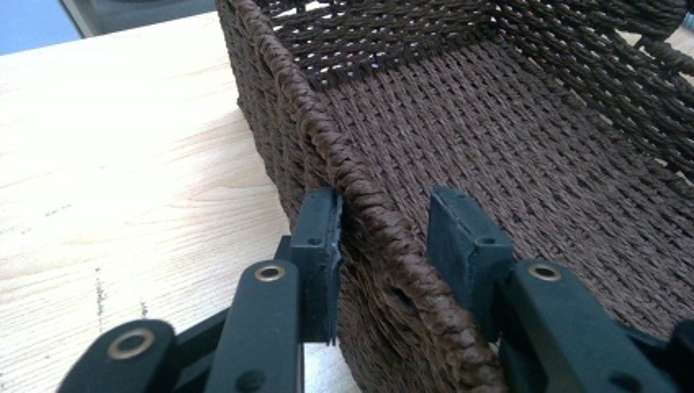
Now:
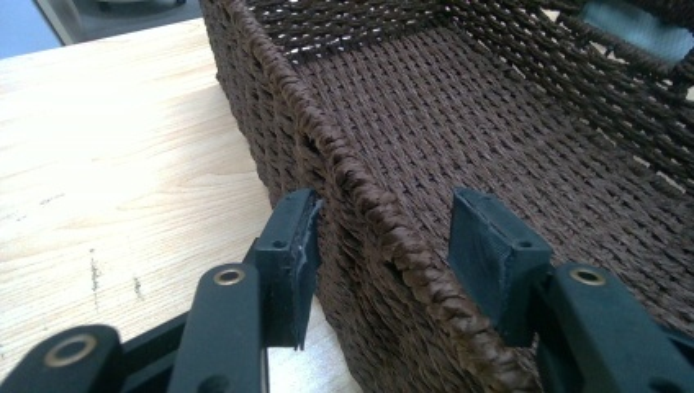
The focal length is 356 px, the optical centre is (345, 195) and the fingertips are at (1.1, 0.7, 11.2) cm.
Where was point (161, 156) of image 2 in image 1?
[172, 165]
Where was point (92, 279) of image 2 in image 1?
[97, 302]
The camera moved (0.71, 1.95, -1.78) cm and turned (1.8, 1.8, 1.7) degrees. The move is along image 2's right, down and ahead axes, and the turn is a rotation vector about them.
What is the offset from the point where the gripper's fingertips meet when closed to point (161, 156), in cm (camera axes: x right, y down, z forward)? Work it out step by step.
Same point in image 1: (172, 165)
Lens distortion: small
Without the rotation = (172, 165) rotated by (-1.8, -1.8, -1.7) degrees = (158, 181)
Disparity in y = 181 − 156 = 25 px
Pixels from centre = 181 − 195 = -14 px
Depth = (focal length × move down − pixels from centre × move ahead) / disparity = (356 × 1.95 − (-14) × (-1.78)) / 25 = (694.2 − 24.92) / 25 = 669.28 / 25 = 26.8 cm
Right of the camera ≈ -14.0 cm
Down from the camera ≈ -3.0 cm
Offset = (right, down, depth) − fingertips = (-14.0, -3.0, 26.8) − (1.1, 0.7, 11.2) = (-15.1, -3.7, 15.6) cm
Between the fingers? no
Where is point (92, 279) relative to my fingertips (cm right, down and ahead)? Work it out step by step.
Same point in image 1: (97, 302)
Lens distortion: small
Without the rotation = (97, 302) rotated by (-1.8, -1.8, -1.7) degrees = (81, 325)
Disparity in y = 325 − 279 = 46 px
Pixels from centre = 325 − 195 = 130 px
Depth = (focal length × move down − pixels from centre × move ahead) / disparity = (356 × 1.95 − 130 × (-1.78)) / 46 = (694.2 − (-231.4)) / 46 = 925.6 / 46 = 20.1 cm
Right of the camera ≈ -14.5 cm
Down from the camera ≈ 4.8 cm
Offset = (right, down, depth) − fingertips = (-14.5, 4.8, 20.1) − (1.1, 0.7, 11.2) = (-15.6, 4.1, 8.9) cm
Between the fingers? no
